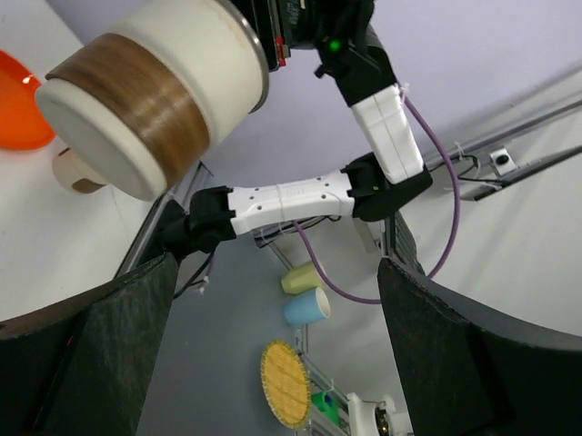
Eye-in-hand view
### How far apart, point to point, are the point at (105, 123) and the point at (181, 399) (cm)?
48.9 cm

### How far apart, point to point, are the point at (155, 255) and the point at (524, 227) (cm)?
106.7 cm

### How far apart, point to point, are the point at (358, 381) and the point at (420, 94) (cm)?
132.7 cm

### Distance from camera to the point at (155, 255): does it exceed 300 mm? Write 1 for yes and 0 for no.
1

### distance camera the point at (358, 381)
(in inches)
63.9 in

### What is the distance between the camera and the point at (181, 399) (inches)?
20.4 in

